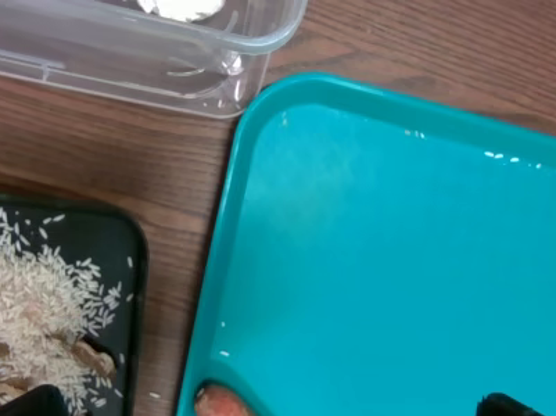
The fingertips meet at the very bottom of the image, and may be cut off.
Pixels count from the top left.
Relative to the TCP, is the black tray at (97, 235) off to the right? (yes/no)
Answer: no
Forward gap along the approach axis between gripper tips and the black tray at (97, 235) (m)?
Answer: 0.17
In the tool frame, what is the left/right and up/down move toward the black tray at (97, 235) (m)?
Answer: 0.10 to the left; 0.03 down
